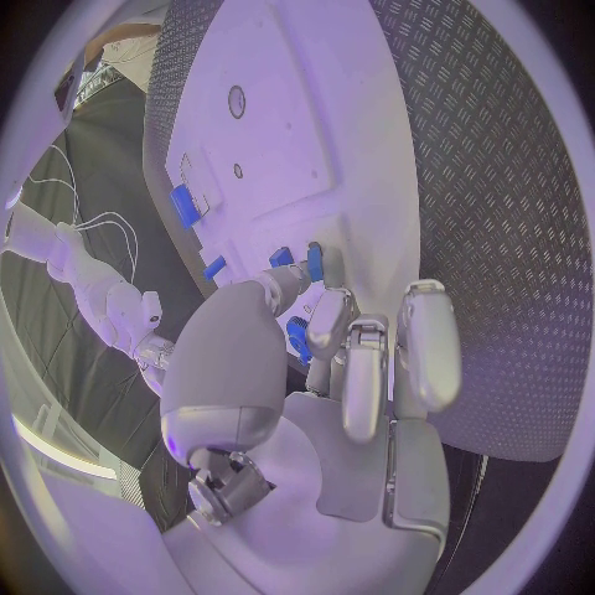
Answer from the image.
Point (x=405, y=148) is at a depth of 6.8 cm.
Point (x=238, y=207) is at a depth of 17.2 cm.
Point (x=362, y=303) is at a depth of 14.5 cm.
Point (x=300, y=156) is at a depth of 9.9 cm.
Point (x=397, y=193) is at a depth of 8.5 cm.
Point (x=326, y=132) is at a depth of 8.6 cm.
